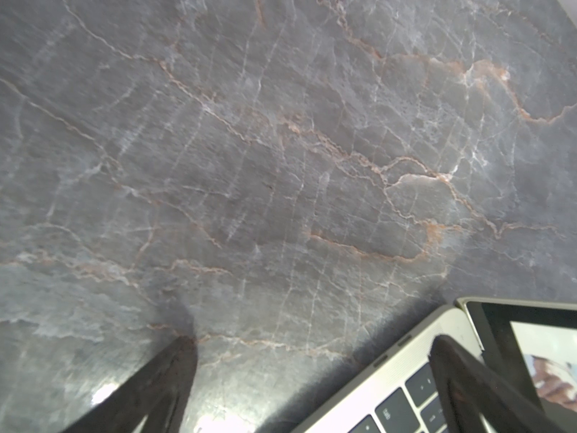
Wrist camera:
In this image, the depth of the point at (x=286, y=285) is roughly 108 millimetres.
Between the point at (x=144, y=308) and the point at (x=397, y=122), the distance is 133 millimetres.
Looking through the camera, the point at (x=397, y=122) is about 114 millimetres away.
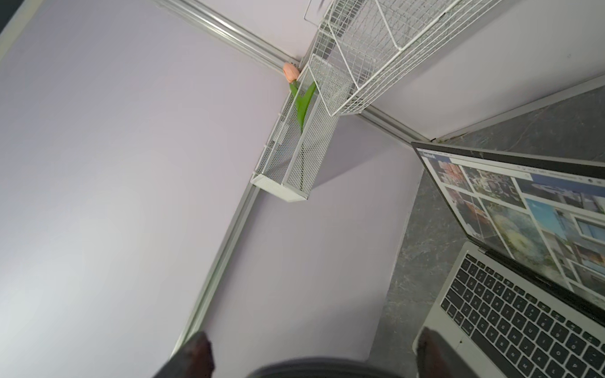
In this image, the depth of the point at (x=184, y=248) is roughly 684 millimetres.
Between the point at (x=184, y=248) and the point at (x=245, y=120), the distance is 314 millimetres.
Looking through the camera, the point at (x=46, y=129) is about 643 millimetres away.
